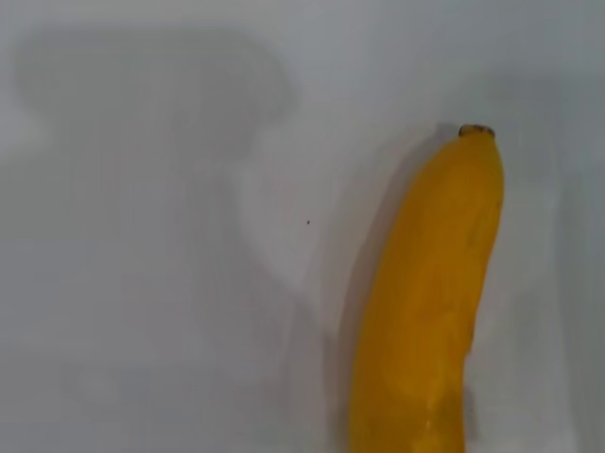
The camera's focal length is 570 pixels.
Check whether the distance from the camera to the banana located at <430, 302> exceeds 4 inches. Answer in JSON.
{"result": true}

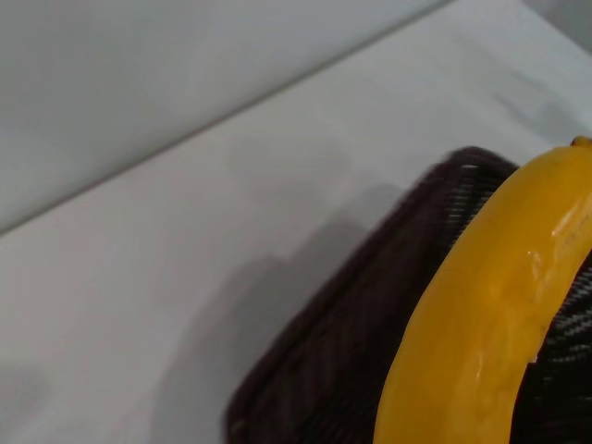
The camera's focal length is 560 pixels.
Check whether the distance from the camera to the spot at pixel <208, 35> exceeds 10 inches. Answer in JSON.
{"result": true}

